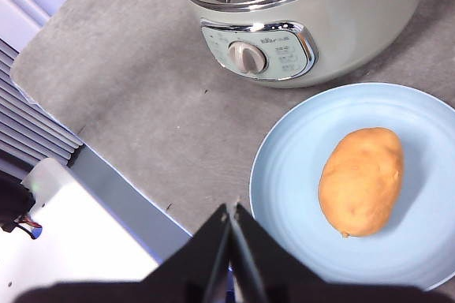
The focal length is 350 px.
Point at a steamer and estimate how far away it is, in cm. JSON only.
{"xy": [367, 26], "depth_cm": 32.4}
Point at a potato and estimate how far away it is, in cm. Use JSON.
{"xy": [361, 181], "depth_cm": 27.4}
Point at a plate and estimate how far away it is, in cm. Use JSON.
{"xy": [289, 185], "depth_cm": 35.5}
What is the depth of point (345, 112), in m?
0.361
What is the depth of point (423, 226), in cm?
29.2
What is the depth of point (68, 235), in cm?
44.9
